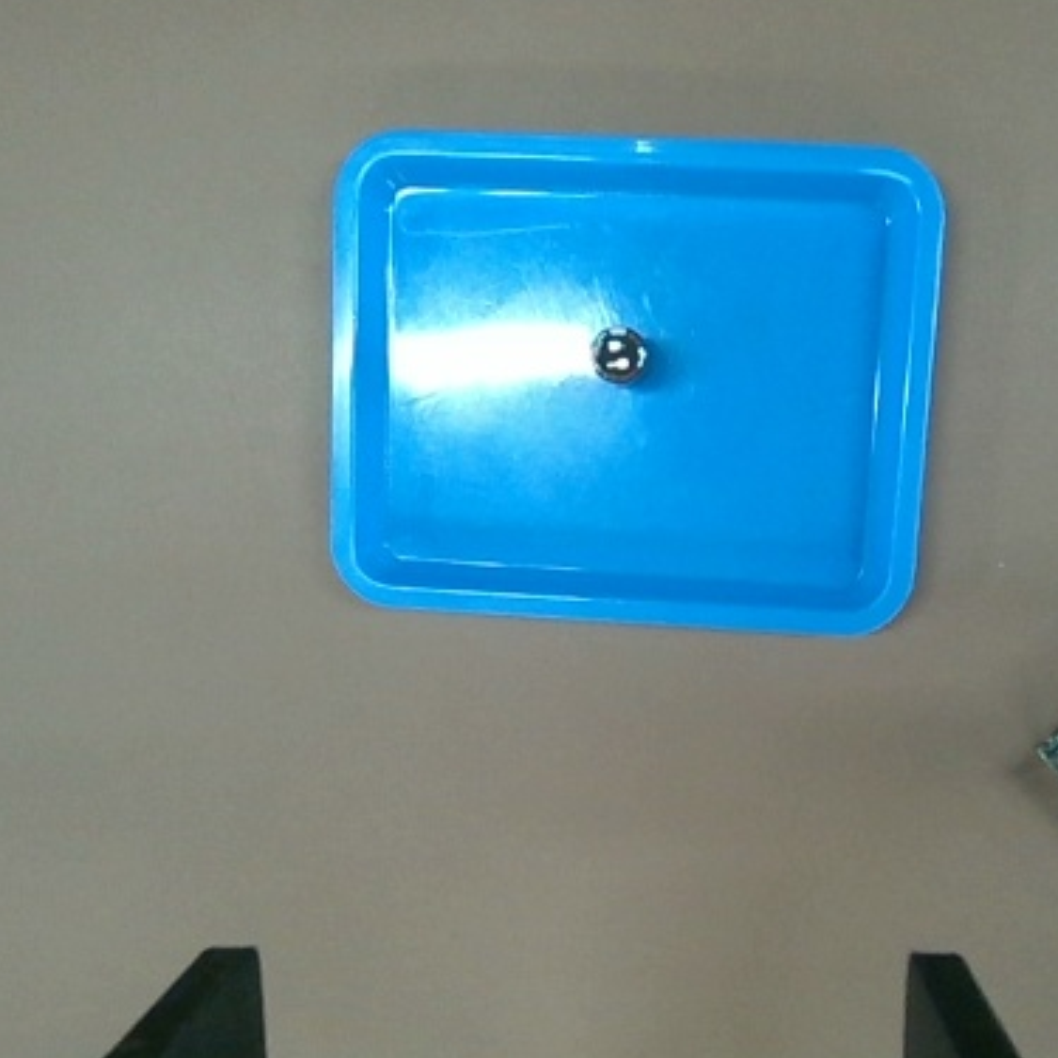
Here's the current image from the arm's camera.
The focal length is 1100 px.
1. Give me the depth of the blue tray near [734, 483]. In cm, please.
63.9 centimetres.
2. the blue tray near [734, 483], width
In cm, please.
33.5 centimetres.
